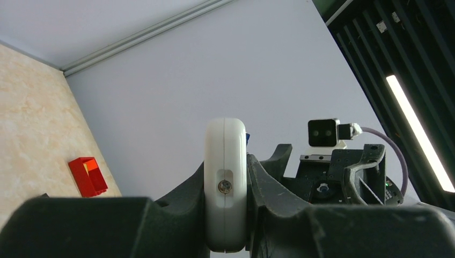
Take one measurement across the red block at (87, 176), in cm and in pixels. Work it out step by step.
Real size ≈ 6.3 cm
Endpoints: (76, 182), (100, 171)
Size in the image = sqrt((100 - 76)^2 + (182 - 171)^2) = 26 px
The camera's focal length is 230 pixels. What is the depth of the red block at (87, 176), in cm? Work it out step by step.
Distance = focal length * real size / size in the image = 230 * 6.3 / 26 = 55.7 cm
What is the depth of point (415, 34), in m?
1.958
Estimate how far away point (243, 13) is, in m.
0.880
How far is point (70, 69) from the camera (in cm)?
80.3
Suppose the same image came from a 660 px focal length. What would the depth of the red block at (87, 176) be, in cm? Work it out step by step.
Distance = focal length * real size / size in the image = 660 * 6.3 / 26 = 159.9 cm
